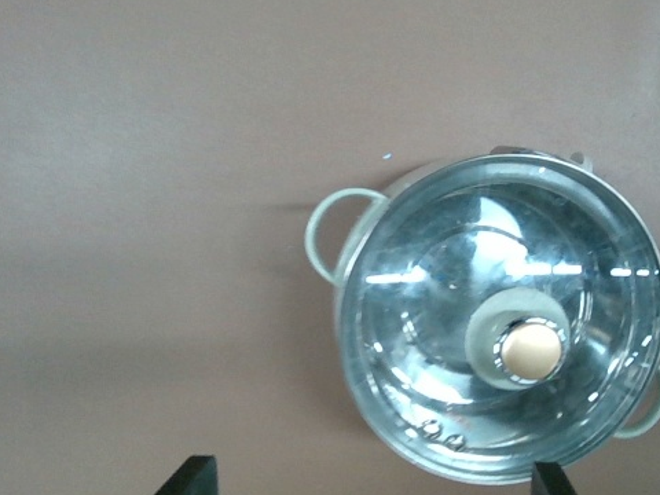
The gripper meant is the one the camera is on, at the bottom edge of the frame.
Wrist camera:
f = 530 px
Question: What move in the gripper's own frame would carry the fingertips to the knob?
[A] 3 inches left, 0 inches up, 6 inches forward
[B] 3 inches right, 0 inches up, 6 inches forward
Answer: [B]

